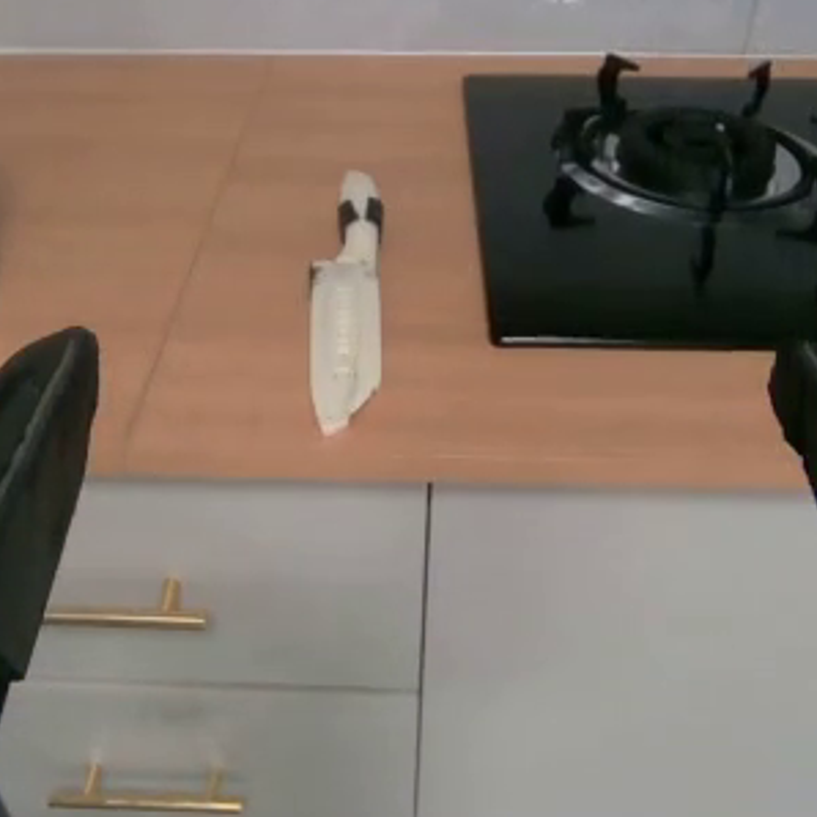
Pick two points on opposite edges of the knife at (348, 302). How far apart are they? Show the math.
Physical size: about 3.9 cm
Endpoints: (310, 302), (379, 303)
Size in the image = sqrt((379 - 310)^2 + (303 - 302)^2) = 69 px
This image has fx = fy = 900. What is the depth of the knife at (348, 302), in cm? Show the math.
Distance from the camera = focal length * physical size / size in the image = 900 * 3.9 / 69 = 50.9 cm
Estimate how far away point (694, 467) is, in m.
0.420
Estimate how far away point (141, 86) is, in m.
0.806
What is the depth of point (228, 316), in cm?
51.8
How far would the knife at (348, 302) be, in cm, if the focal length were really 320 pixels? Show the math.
Distance from the camera = focal length * physical size / size in the image = 320 * 3.9 / 69 = 18.1 cm
